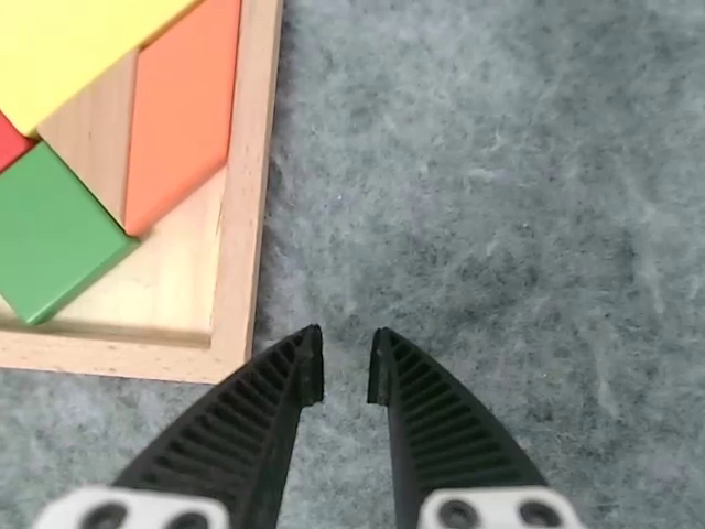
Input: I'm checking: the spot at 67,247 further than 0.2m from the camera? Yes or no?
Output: no
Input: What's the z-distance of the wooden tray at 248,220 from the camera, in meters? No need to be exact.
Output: around 0.14m
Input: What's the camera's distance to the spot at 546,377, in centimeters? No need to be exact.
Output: around 15cm
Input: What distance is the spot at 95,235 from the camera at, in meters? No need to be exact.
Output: around 0.14m
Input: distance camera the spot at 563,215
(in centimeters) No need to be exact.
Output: around 15cm
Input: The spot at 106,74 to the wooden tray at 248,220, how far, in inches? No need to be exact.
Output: around 2in
